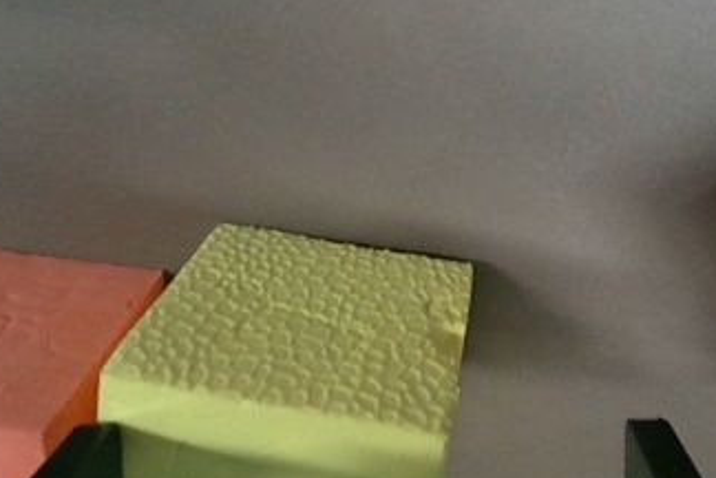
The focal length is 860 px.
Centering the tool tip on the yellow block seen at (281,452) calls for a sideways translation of 13 millimeters left.
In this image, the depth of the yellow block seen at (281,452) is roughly 133 millimeters.
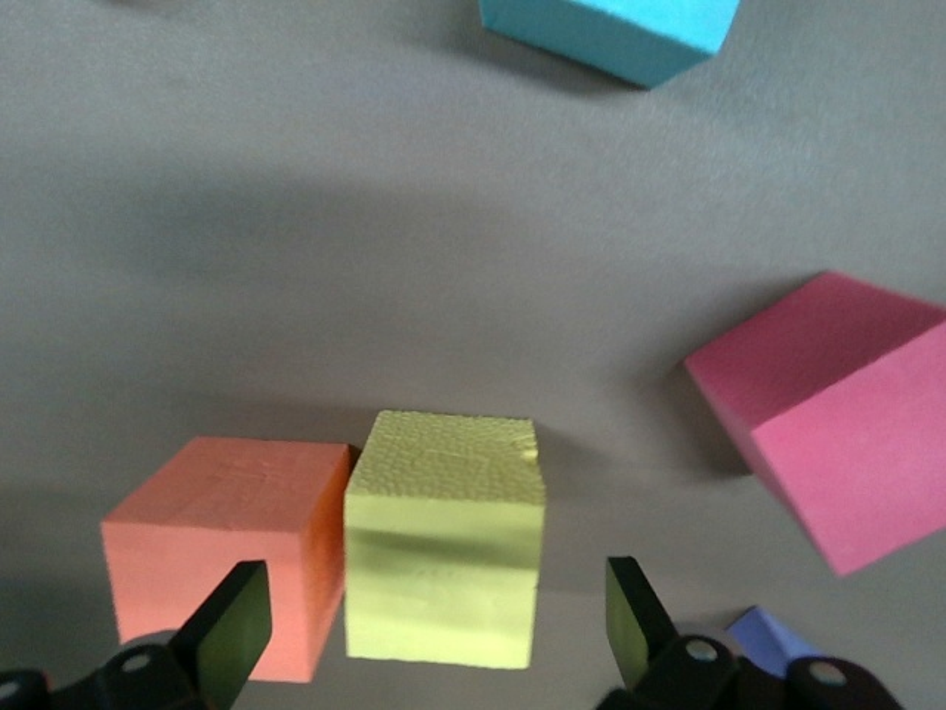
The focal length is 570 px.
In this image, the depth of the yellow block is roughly 167 millimeters.
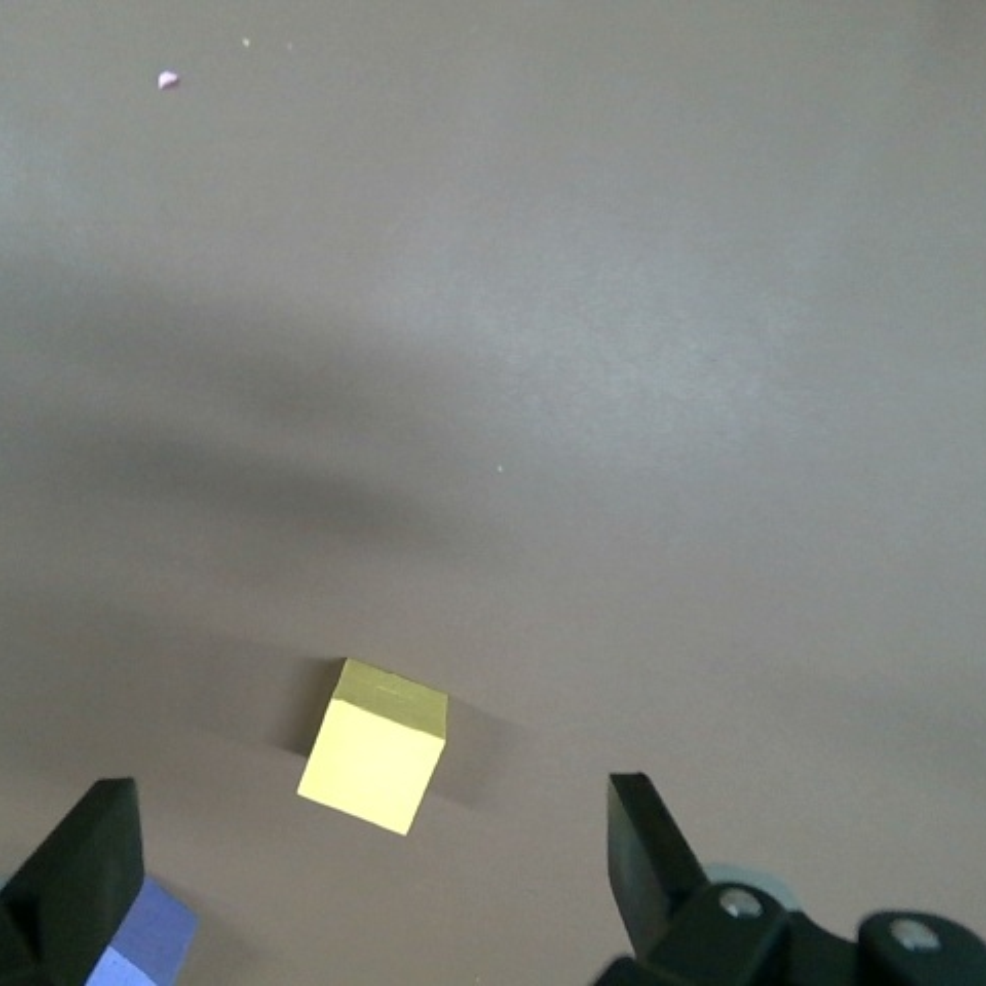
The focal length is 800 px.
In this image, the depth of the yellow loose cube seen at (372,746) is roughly 414 millimeters.
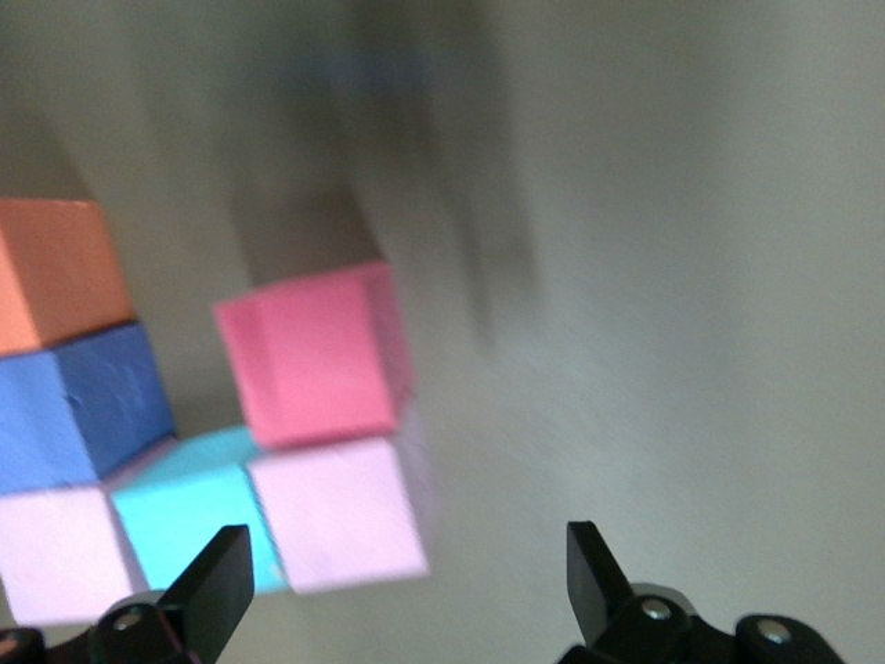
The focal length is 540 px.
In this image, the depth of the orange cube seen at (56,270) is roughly 225 millimeters.
